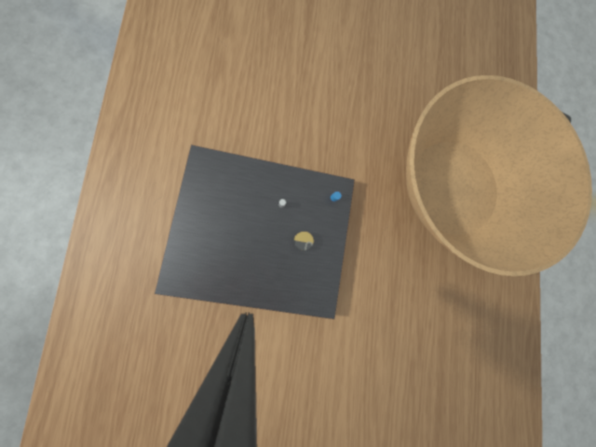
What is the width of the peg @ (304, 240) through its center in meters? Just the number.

0.02

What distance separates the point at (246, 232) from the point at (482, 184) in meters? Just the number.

0.36

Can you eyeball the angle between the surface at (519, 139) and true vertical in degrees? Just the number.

33

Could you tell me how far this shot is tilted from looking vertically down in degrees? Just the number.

9

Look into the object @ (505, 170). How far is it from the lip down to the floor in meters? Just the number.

0.07

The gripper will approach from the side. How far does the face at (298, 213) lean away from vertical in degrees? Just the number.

90

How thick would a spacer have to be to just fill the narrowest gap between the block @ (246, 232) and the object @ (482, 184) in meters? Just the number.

0.06

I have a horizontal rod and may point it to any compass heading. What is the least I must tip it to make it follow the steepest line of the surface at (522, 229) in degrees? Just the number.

56

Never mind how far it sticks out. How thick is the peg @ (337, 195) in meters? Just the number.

0.01

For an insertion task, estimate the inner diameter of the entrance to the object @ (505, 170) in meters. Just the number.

0.23

